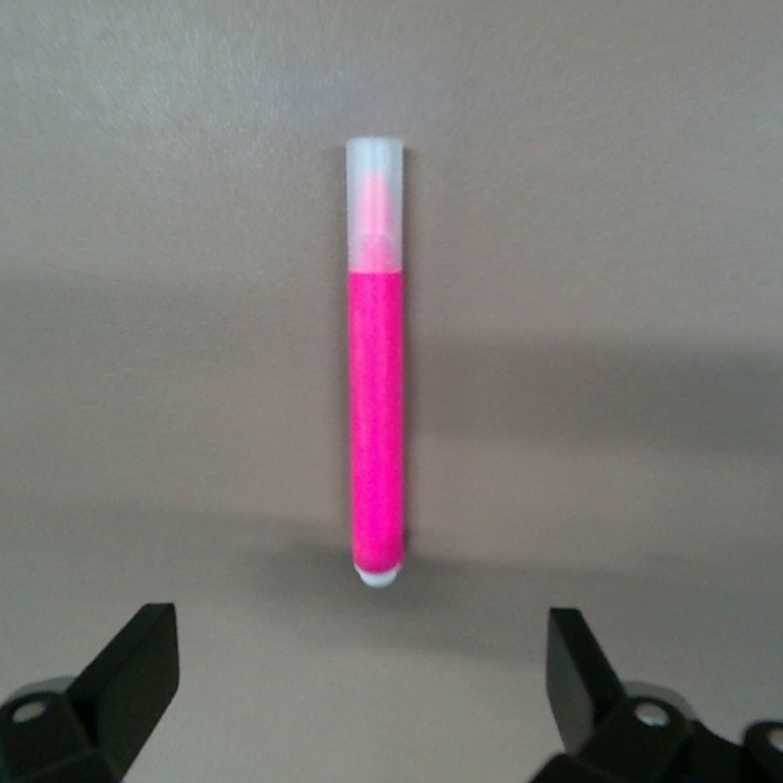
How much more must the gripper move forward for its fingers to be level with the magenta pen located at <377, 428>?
0.018 m
